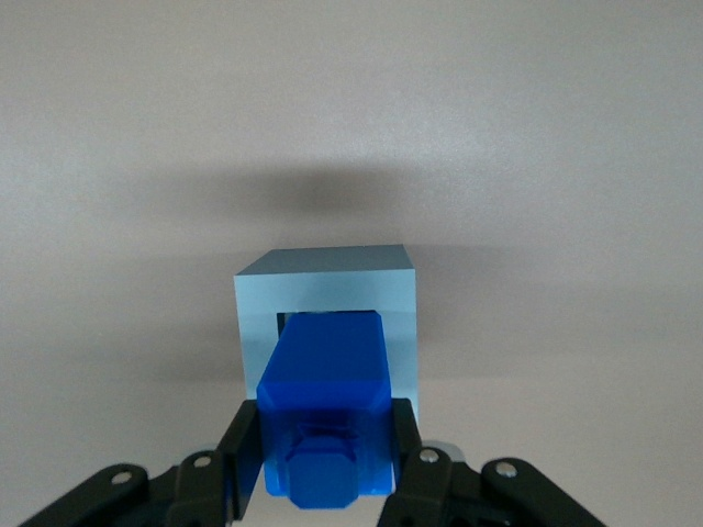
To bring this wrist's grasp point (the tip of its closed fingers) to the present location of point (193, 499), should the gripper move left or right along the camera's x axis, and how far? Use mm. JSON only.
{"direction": "left", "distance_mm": 25}

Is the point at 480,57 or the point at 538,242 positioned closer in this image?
the point at 480,57

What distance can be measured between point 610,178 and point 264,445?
26.5 cm

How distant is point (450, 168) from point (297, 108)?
0.352 ft

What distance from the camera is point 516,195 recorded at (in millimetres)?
279

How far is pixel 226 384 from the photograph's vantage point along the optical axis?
1.025 ft

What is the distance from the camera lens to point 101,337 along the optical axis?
309mm

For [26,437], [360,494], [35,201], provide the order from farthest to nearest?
[26,437], [35,201], [360,494]

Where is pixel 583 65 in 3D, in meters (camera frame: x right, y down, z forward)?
(0.142, -0.125, 0.262)

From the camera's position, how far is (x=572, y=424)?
1.013 ft

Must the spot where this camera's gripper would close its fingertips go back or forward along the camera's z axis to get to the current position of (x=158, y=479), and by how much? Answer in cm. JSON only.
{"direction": "back", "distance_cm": 5.0}

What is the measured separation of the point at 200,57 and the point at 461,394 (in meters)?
0.291

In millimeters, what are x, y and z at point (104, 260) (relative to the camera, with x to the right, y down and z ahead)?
(-178, -2, 297)

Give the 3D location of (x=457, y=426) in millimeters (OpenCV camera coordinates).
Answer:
(75, 120, 312)

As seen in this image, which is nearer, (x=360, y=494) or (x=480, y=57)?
(x=360, y=494)

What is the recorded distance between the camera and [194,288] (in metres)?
0.299

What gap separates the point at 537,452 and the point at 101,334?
33.5 cm

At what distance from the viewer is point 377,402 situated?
0.453ft

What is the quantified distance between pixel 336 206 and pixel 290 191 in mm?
32

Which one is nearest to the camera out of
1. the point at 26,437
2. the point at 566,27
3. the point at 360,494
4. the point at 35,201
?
the point at 360,494

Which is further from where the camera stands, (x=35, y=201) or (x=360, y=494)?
(x=35, y=201)

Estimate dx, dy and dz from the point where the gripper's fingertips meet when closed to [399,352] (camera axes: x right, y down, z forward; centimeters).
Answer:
(3.2, -0.8, 6.3)

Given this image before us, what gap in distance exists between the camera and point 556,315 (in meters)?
0.294

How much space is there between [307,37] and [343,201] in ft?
0.344

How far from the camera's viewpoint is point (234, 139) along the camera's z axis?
0.913 feet

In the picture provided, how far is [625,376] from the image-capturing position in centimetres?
30.0

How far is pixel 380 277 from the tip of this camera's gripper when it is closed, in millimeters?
76
